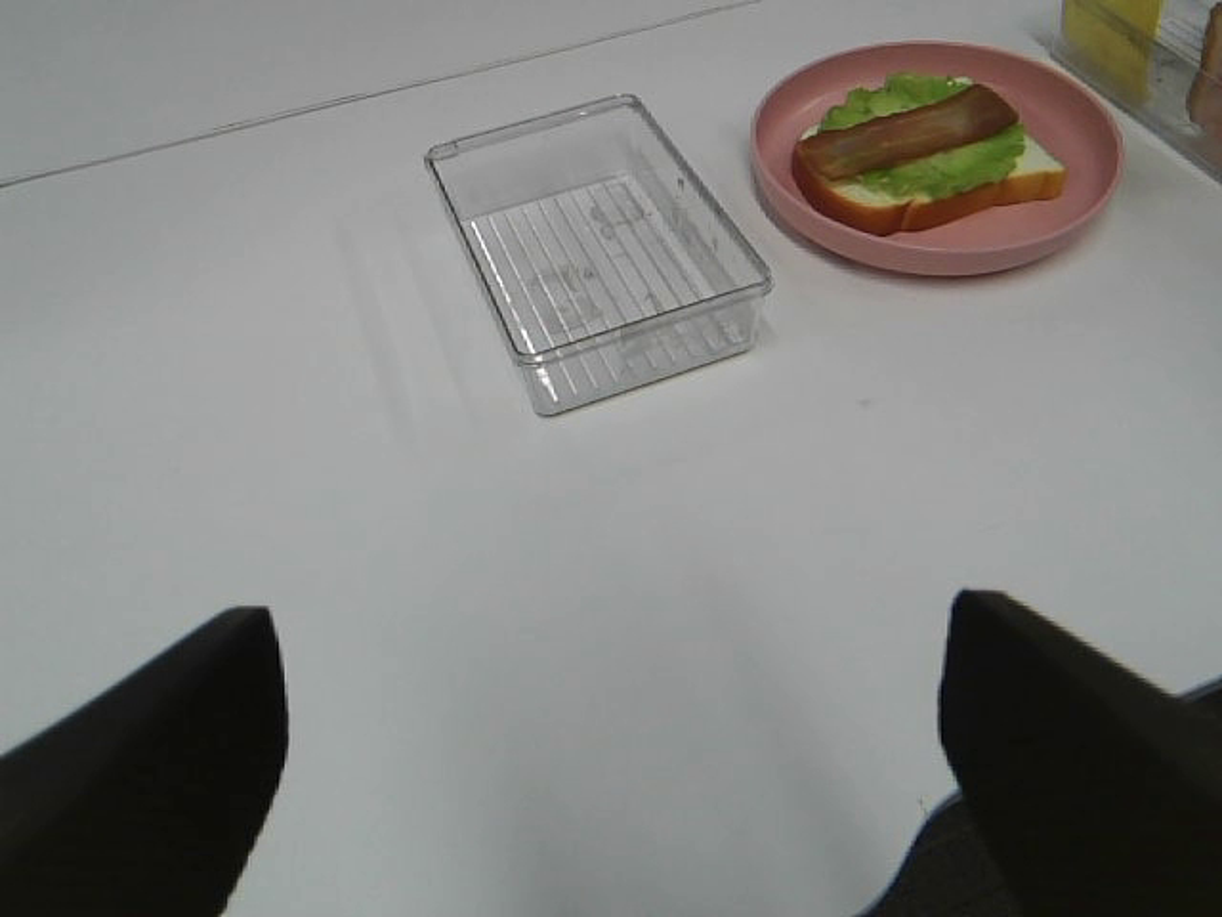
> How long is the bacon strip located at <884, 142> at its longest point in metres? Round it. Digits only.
0.13
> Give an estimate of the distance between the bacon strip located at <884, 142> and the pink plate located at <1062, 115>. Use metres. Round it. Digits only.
0.12
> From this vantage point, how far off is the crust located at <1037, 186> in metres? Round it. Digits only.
0.54
